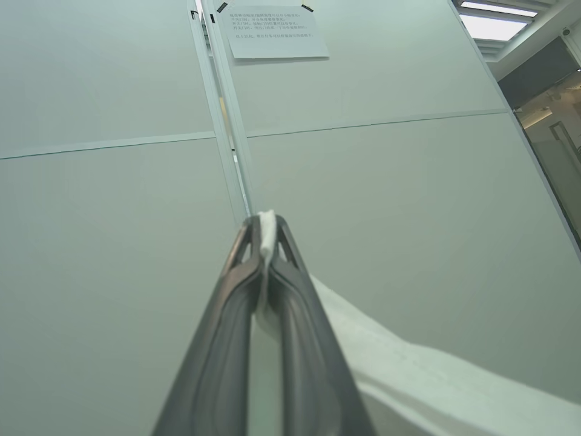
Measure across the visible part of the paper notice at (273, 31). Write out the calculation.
True span: about 25.8 cm
Endpoints: (224, 33), (319, 30)
Span in pixels = sqrt((319 - 224)^2 + (33 - 30)^2) = 95 px
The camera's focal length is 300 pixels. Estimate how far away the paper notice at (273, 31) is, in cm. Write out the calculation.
Depth = focal length * true span / span in pixels = 300 * 25.8 / 95 = 81.5 cm
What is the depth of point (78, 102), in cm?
62.3
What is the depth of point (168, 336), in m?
0.541
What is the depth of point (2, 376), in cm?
46.7
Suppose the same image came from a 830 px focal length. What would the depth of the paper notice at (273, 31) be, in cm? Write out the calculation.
Depth = focal length * true span / span in pixels = 830 * 25.8 / 95 = 225.4 cm
